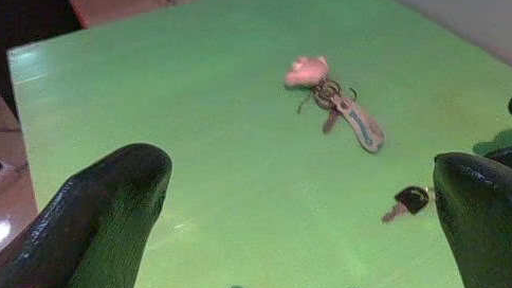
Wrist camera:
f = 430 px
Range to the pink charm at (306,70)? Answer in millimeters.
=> about 414 mm
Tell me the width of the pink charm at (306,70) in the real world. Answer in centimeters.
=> about 3.8 cm
